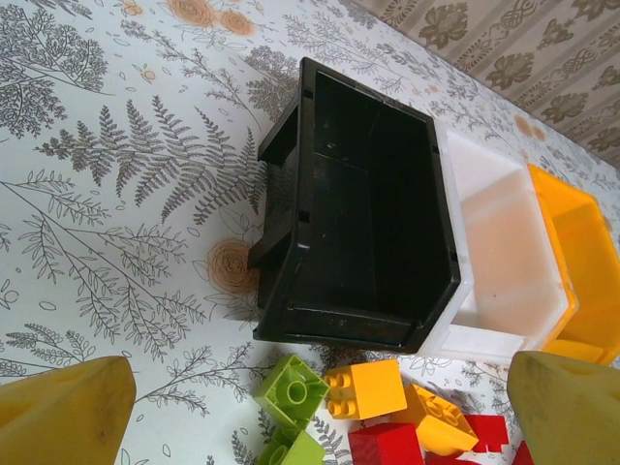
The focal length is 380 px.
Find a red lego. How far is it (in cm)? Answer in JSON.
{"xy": [386, 443], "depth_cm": 22.6}
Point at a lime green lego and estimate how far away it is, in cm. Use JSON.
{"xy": [294, 391], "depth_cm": 22.7}
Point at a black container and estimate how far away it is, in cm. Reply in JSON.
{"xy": [354, 256], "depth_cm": 30.8}
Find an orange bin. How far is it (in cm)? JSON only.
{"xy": [586, 334], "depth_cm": 38.3}
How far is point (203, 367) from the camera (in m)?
0.222
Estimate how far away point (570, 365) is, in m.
0.080
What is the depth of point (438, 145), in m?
0.294
